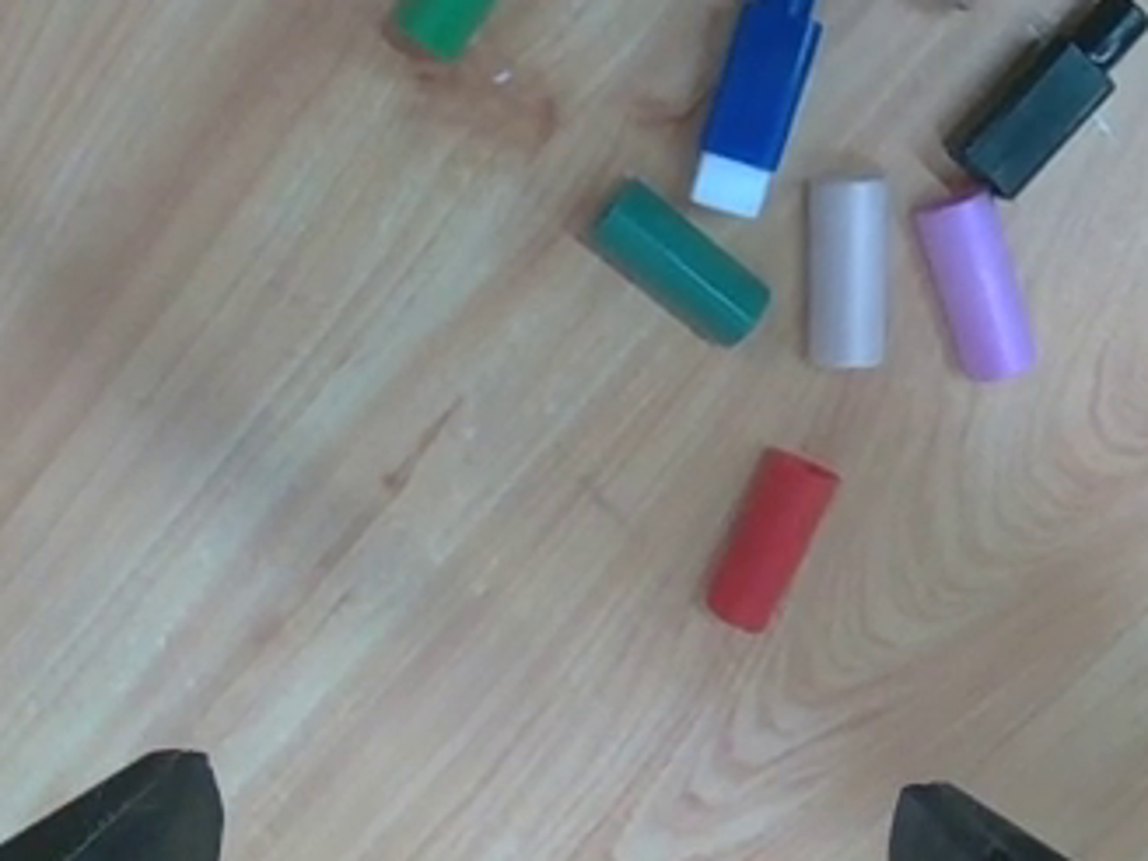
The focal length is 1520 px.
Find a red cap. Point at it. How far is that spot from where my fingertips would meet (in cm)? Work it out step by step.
Where the fingertips would meet: at (544, 799), depth ≈ 14.9 cm
Red cap: at (771, 537), depth ≈ 25.9 cm
Ahead = object depth - fingertip depth = 25.9 - 14.9 = 11.0 cm
Right of the fingertips ≈ 3.8 cm
Down from the fingertips ≈ -3.1 cm
Straight-line distance = √(ahead² + right² + down²) = √(11.0² + 3.8² + (-3.1)²) = 12.0 cm
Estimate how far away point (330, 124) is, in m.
0.248
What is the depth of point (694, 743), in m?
0.281
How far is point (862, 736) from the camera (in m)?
0.280
